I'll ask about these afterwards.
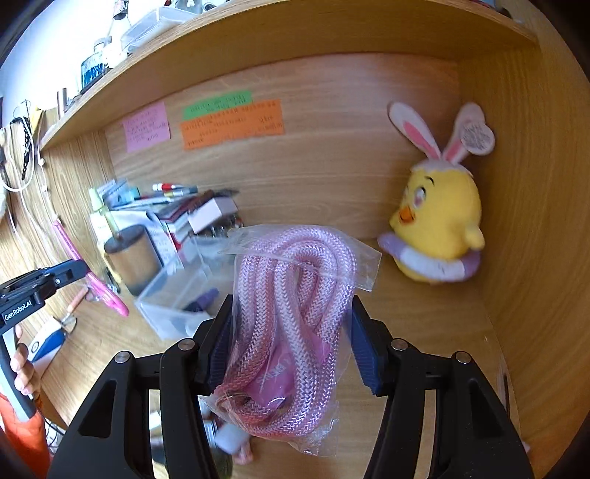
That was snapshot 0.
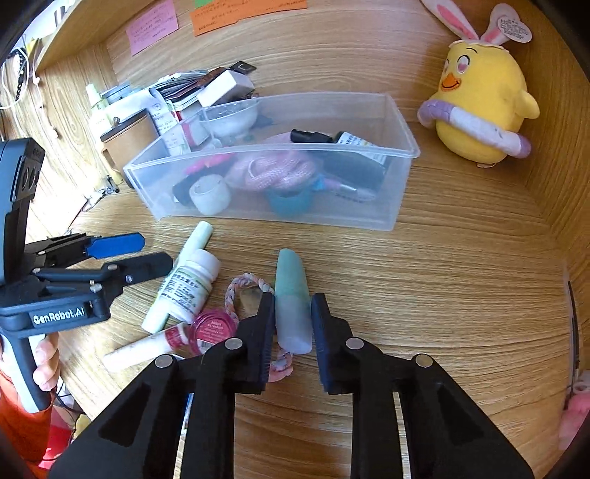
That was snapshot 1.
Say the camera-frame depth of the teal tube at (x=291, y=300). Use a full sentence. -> The teal tube at (x=291, y=300) sits 11.8 cm from the camera.
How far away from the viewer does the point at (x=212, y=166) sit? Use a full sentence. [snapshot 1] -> The point at (x=212, y=166) is at a depth of 15.9 cm.
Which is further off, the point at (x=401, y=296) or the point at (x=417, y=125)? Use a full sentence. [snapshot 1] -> Between the point at (x=401, y=296) and the point at (x=417, y=125), the object deeper in the scene is the point at (x=417, y=125).
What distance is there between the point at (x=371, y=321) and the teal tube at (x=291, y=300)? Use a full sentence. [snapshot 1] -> The teal tube at (x=291, y=300) lies at a distance from the point at (x=371, y=321) of about 5.4 cm.
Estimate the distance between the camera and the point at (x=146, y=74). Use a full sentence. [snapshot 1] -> The depth of the point at (x=146, y=74) is 32.3 cm.
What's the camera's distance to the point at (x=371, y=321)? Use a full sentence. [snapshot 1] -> By my estimate, the point at (x=371, y=321) is 12.9 cm from the camera.
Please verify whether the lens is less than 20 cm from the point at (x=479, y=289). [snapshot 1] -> Yes
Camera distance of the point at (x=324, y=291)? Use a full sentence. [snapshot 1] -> The distance between the camera and the point at (x=324, y=291) comes out to 14.9 cm.
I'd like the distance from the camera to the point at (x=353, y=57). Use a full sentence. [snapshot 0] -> The point at (x=353, y=57) has a depth from the camera of 26.2 cm.
